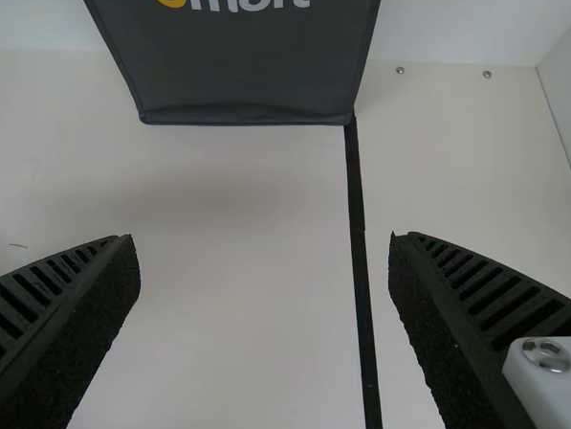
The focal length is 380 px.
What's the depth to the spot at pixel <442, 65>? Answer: 59.5 centimetres
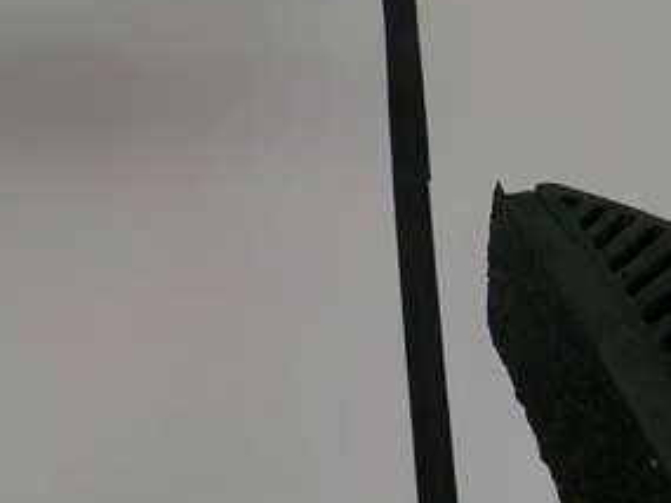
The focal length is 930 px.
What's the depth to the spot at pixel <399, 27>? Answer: 50.2 centimetres
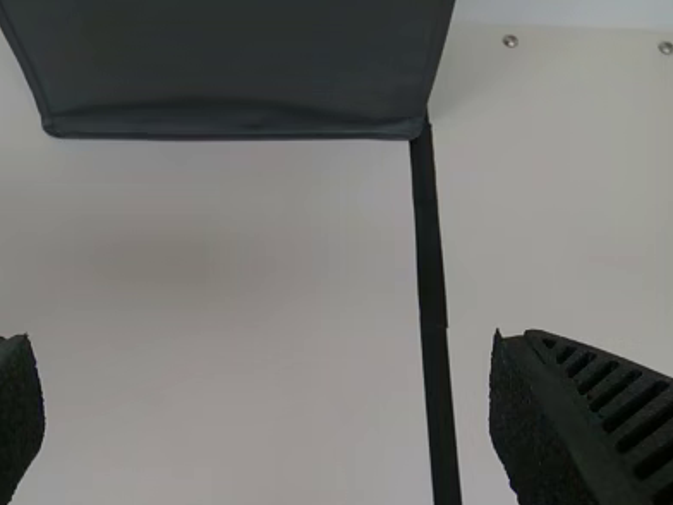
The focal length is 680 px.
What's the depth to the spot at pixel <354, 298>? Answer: 47.6 centimetres
